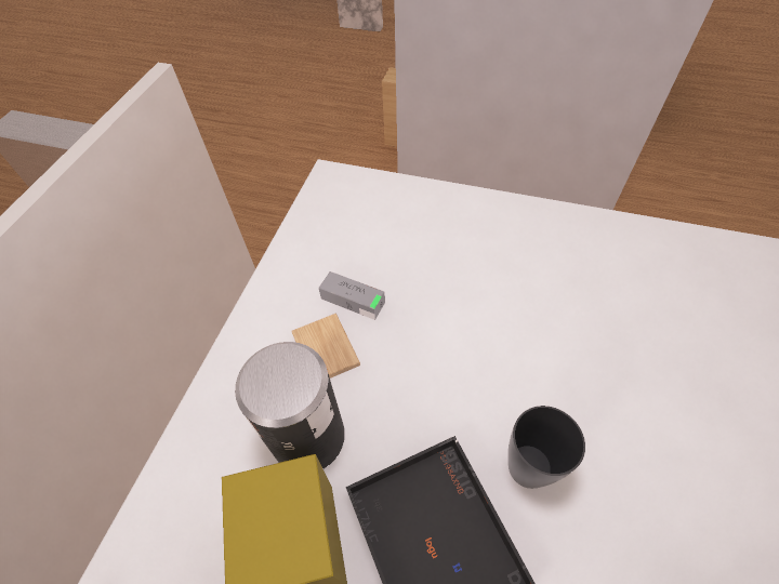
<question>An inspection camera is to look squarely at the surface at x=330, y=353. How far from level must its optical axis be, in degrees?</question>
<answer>90 degrees.</answer>
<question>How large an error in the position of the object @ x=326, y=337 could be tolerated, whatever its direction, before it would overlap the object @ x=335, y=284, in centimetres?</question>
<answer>1.3 centimetres.</answer>
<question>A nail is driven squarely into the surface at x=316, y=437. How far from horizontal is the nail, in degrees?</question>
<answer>0 degrees.</answer>
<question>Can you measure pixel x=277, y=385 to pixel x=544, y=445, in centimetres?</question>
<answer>23.4 centimetres.</answer>
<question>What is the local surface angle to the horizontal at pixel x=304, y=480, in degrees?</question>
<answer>0 degrees.</answer>
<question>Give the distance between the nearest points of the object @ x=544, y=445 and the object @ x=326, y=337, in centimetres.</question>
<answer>15.8 centimetres.</answer>
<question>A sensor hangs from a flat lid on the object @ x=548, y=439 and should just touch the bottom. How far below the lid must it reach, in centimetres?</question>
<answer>6.8 centimetres.</answer>
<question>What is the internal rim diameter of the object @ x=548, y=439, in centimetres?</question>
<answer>5.0 centimetres.</answer>
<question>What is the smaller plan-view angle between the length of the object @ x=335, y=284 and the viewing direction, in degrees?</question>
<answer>62 degrees.</answer>
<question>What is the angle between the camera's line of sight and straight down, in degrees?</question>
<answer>35 degrees.</answer>
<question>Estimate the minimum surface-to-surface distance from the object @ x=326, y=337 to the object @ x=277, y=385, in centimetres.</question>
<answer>1.8 centimetres.</answer>
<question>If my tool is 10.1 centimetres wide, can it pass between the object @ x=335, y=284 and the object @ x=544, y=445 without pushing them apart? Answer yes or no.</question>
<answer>Yes.</answer>
